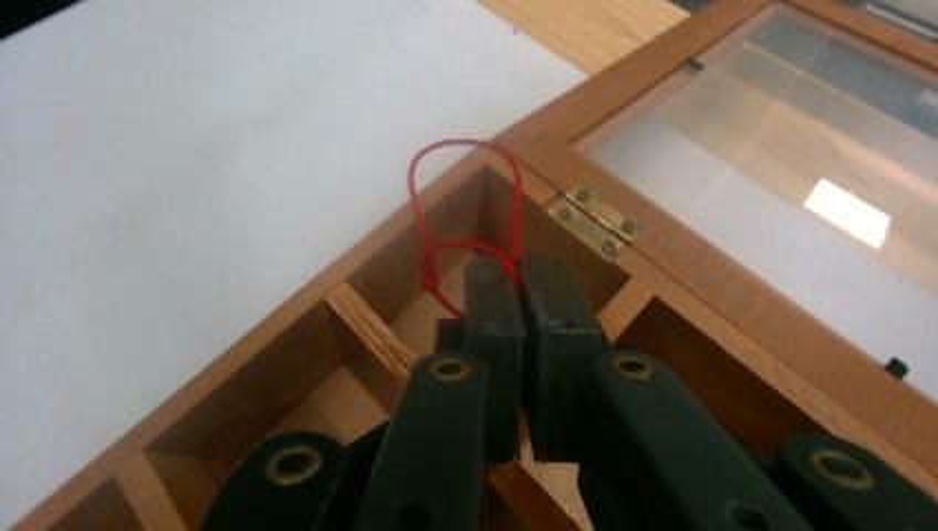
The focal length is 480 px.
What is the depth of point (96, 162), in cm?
22.3
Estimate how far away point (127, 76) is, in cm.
24.7
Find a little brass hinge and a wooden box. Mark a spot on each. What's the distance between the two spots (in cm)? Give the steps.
Little brass hinge: at (585, 215), depth ~ 14.0 cm
Wooden box: at (310, 375), depth ~ 15.6 cm
Offset across the image ~ 9.9 cm
Depth offset = 15.6 - 14.0 = 1.6 cm
Straight-line distance = sqrt(offset across the image**2 + depth offset**2) = sqrt(9.9**2 + 1.6**2) = 10.0 cm
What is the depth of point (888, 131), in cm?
22.1
